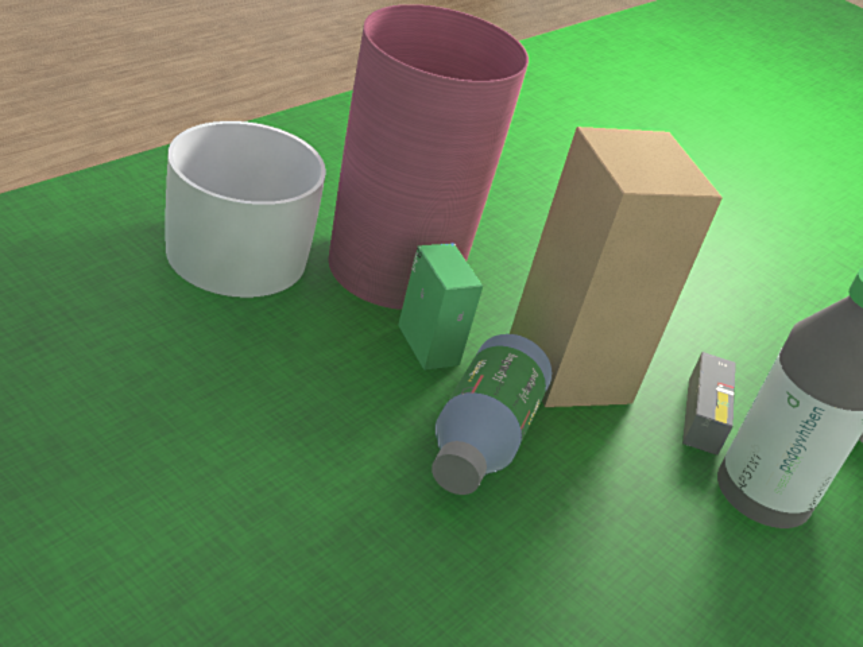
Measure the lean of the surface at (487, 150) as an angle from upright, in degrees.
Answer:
2
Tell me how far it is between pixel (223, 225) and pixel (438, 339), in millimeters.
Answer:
164
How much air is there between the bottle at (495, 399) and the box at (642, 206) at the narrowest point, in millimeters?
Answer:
5
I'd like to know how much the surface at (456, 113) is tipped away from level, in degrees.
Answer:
89
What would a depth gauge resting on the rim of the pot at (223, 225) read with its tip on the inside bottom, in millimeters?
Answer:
78
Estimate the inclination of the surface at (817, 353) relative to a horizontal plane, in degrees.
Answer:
61
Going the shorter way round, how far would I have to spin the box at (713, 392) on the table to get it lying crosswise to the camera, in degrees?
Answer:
75
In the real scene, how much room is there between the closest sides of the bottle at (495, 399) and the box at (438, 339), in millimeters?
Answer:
16
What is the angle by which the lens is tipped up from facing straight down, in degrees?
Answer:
53
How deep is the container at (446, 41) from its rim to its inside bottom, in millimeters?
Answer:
186
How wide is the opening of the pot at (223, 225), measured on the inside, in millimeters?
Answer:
103
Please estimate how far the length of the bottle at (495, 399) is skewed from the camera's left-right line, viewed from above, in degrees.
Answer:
69
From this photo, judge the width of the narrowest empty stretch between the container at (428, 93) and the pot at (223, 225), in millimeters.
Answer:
11
